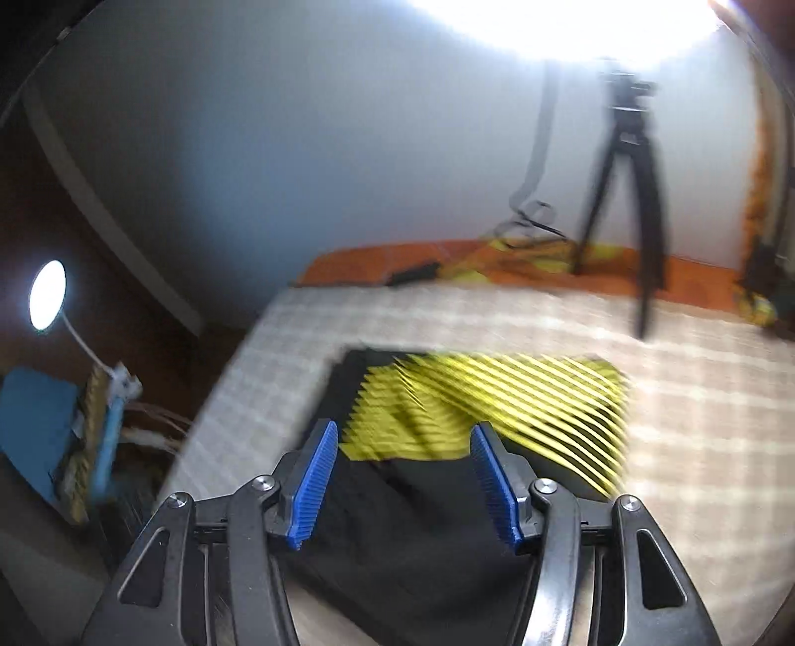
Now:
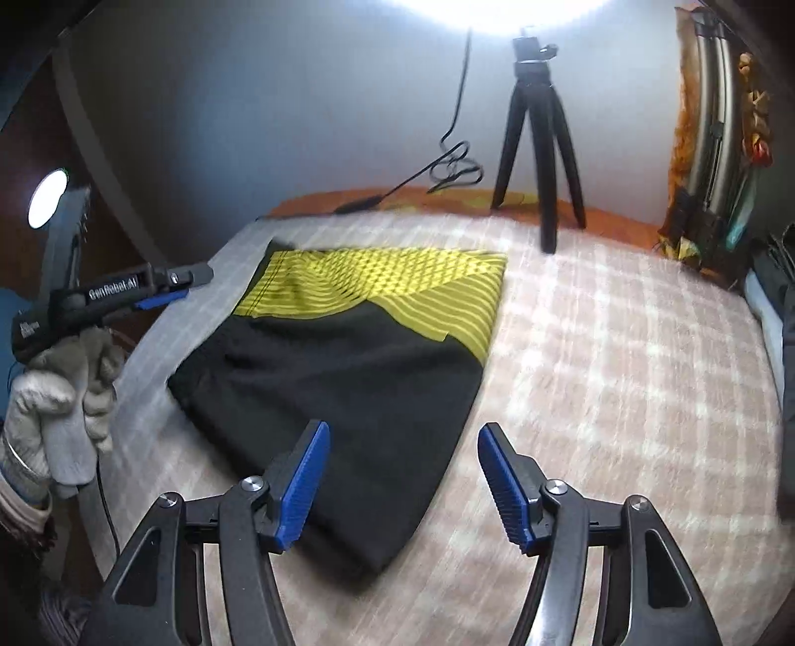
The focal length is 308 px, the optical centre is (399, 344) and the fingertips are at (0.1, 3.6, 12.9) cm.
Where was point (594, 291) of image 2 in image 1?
[693, 388]
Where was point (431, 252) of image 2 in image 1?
[542, 361]
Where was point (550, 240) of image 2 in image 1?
[645, 325]
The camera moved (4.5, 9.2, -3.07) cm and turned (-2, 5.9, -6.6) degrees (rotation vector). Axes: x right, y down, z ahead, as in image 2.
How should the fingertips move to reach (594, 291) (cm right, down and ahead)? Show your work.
Match in image 1: (693, 388)
Lens distortion: too large to triangulate
Depth by eye ≈ 20.0 cm
Right of the camera ≈ 15.0 cm
Down from the camera ≈ -4.1 cm
Offset = (right, down, depth) − fingertips = (15.0, -4.1, 20.0) − (0.1, 3.6, 12.9) = (14.9, -7.7, 7.1) cm
Would closing now pinch that exact spot? no
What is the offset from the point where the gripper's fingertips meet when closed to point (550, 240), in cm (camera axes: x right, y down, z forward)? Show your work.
Match in image 1: (645, 325)
Lens distortion: too large to triangulate
Depth by eye ≈ 23.8 cm
Right of the camera ≈ 13.4 cm
Down from the camera ≈ -9.3 cm
Offset = (right, down, depth) − fingertips = (13.4, -9.3, 23.8) − (0.1, 3.6, 12.9) = (13.3, -12.9, 10.9) cm
Would closing now pinch that exact spot? no
